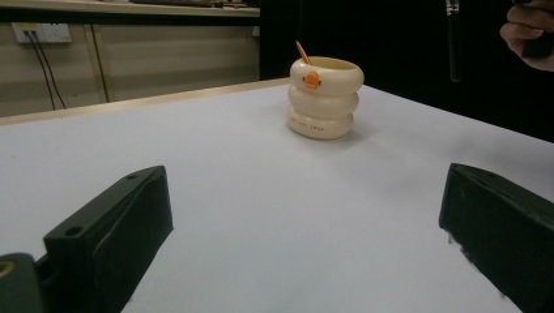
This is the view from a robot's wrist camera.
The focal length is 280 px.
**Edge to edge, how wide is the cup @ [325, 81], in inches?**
3.8 inches

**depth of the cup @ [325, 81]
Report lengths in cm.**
35.7 centimetres

